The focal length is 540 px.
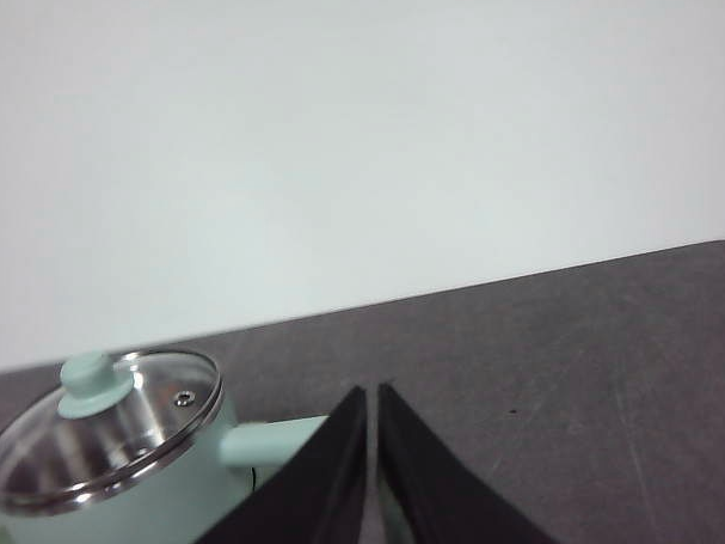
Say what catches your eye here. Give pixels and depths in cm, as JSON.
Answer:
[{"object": "lid", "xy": [103, 431], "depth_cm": 38.9}]

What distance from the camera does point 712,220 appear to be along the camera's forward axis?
72.8cm

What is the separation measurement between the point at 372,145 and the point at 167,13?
0.30 m

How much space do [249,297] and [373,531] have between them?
18.23 inches

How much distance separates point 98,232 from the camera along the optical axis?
79.0 centimetres

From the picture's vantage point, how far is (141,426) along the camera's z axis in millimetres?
372

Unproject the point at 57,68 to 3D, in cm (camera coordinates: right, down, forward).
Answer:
(-39.7, -26.5, 71.1)

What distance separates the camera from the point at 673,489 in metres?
0.39

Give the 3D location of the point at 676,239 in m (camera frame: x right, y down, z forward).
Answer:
(0.432, -0.044, 0.740)

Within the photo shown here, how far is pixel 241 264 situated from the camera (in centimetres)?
79.4

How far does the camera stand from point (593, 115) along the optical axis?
0.69 m

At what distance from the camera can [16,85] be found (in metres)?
0.72

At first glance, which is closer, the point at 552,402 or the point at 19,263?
the point at 552,402

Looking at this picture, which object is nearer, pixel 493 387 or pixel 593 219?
pixel 493 387

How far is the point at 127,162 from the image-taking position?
749 millimetres

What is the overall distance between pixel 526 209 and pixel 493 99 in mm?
154

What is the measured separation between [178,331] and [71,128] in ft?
1.06

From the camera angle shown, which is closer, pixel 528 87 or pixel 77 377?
pixel 77 377
